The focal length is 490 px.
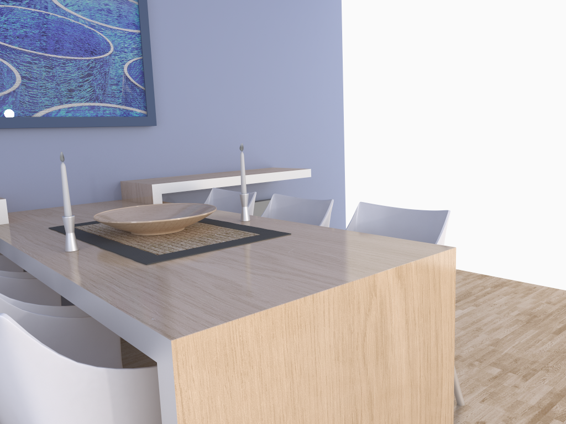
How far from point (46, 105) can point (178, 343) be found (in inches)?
94.2

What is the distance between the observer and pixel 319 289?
1184 millimetres

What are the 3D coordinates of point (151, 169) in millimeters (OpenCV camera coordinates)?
(-903, -293, 3356)

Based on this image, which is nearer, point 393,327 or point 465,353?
point 393,327

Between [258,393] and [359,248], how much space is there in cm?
67

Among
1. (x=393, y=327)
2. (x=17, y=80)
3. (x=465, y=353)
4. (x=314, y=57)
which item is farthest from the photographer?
(x=314, y=57)

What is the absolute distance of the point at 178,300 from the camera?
1146 mm

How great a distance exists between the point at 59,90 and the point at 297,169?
65.7 inches

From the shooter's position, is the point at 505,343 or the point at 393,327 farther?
the point at 505,343

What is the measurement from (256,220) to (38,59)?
1.65 meters

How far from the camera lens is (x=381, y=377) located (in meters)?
1.36

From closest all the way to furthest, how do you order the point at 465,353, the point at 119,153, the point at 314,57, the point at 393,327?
the point at 393,327, the point at 465,353, the point at 119,153, the point at 314,57

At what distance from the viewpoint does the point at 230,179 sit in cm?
324

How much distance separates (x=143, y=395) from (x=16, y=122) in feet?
7.34

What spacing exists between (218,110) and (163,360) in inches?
115

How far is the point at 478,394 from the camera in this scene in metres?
2.03

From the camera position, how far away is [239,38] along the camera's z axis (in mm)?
3731

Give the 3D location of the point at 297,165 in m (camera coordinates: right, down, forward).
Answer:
(0.13, -0.40, 4.24)

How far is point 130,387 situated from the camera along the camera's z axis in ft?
3.41

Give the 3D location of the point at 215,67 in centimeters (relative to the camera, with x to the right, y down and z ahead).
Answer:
(-50, -107, 362)

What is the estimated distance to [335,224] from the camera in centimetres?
462

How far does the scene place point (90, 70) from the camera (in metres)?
2.97
